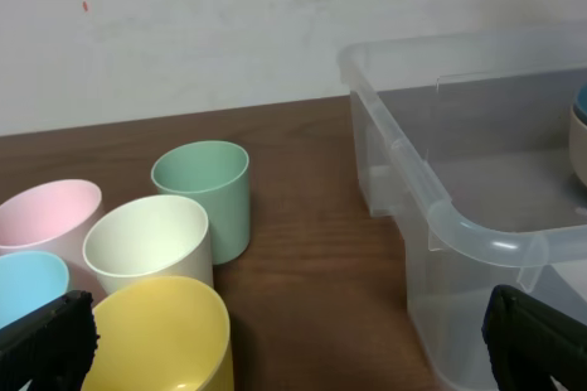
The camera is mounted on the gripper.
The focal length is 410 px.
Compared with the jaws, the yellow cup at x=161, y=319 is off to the left.
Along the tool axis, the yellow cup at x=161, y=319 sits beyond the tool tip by 3.7 in.
